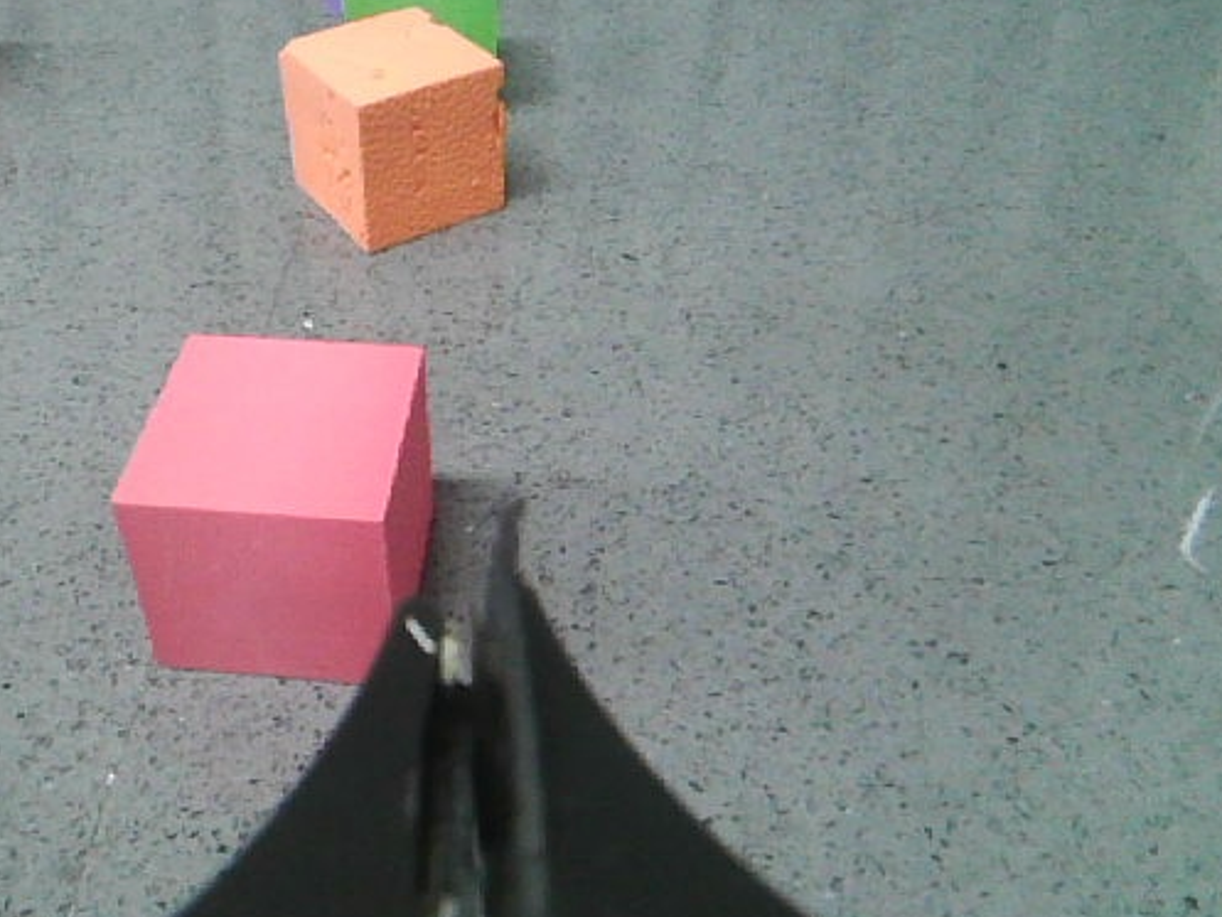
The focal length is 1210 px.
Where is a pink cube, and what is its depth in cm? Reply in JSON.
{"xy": [274, 483], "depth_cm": 27.0}
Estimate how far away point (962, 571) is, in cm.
32.0
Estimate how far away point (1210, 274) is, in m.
0.42
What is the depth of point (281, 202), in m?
0.48
